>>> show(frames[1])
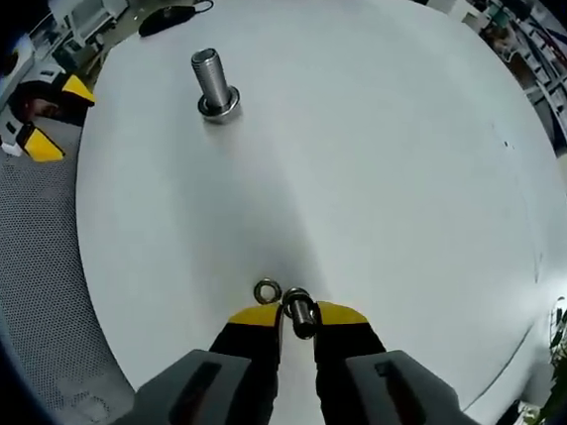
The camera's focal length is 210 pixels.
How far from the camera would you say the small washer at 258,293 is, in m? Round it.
0.14
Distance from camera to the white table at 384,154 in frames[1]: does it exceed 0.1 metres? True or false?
True.
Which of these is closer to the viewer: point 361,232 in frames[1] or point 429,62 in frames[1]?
point 361,232 in frames[1]
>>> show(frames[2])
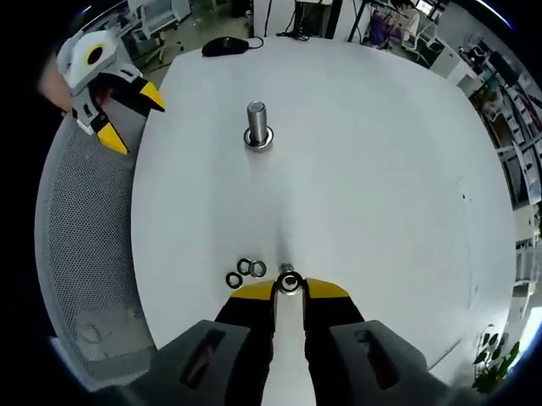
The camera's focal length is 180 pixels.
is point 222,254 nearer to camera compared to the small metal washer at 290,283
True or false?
False.
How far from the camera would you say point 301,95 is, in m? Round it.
0.25
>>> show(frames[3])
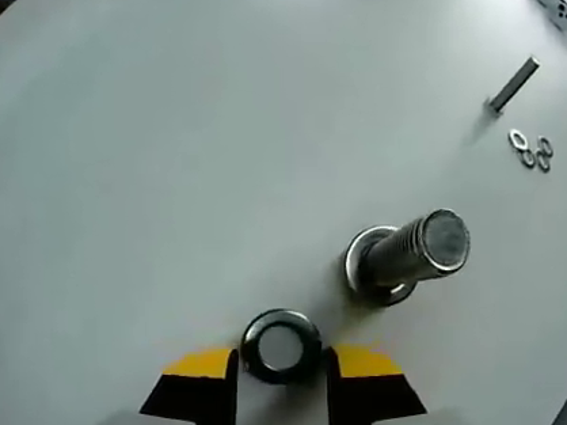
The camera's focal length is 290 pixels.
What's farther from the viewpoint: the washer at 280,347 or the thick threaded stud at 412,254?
washer
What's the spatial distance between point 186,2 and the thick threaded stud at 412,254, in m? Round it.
0.28
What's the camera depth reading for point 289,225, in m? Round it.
0.14
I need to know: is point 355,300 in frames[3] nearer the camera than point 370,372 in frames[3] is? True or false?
False.
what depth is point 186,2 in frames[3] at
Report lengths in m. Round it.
0.20
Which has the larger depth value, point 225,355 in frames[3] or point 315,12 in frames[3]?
point 315,12 in frames[3]
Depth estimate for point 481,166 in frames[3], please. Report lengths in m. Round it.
0.15
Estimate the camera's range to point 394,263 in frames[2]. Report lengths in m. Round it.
0.19
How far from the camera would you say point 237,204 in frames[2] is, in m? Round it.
0.20
